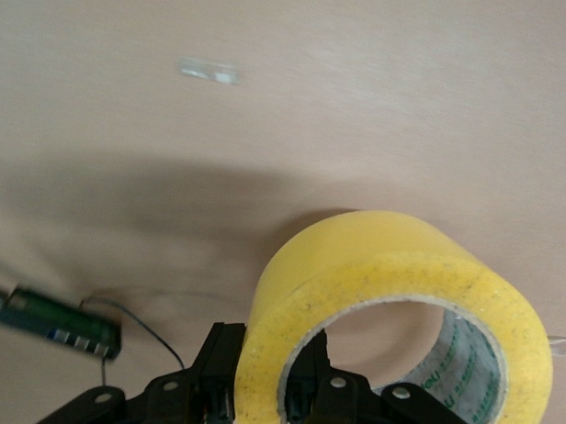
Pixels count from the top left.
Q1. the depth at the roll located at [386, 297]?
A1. 10.8 centimetres.

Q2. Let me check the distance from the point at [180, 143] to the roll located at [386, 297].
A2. 12.3 centimetres.

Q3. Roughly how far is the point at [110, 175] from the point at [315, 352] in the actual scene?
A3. 13.1 centimetres.

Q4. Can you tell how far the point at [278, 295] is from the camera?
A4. 11.5 centimetres.

